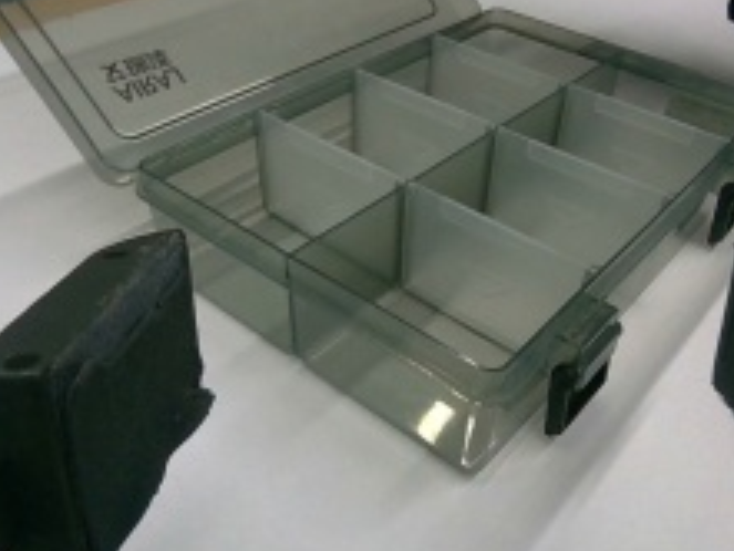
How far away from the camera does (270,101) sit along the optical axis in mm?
261

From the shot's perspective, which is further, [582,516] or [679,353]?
[679,353]

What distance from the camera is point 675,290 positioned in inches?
9.64

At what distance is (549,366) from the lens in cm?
17.5

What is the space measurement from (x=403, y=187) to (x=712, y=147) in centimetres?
11.2

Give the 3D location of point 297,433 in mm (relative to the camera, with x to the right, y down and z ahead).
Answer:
(-19, 43, 195)

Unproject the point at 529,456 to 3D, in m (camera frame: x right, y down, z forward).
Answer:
(0.044, 0.049, 0.190)

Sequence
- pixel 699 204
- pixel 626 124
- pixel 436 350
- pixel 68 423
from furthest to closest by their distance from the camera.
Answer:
1. pixel 626 124
2. pixel 699 204
3. pixel 436 350
4. pixel 68 423

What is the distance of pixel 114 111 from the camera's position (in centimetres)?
23.6

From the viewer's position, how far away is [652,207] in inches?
8.49

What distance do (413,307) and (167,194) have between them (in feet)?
0.269

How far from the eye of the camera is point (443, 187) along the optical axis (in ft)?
0.772

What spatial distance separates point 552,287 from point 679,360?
0.056 meters

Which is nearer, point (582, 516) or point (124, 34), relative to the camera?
point (582, 516)

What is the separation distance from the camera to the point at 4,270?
24.7 cm

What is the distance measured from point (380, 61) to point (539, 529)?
0.188 metres

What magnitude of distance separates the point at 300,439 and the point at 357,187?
0.271 ft

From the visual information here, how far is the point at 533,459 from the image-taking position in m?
0.189

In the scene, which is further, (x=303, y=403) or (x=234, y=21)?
(x=234, y=21)

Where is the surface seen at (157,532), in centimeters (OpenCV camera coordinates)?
(-5.0, 6.1, 17.2)

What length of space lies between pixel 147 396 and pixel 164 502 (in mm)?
101

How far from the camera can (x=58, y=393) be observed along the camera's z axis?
0.231 feet

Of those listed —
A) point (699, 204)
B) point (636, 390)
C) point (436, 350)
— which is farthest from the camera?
point (699, 204)
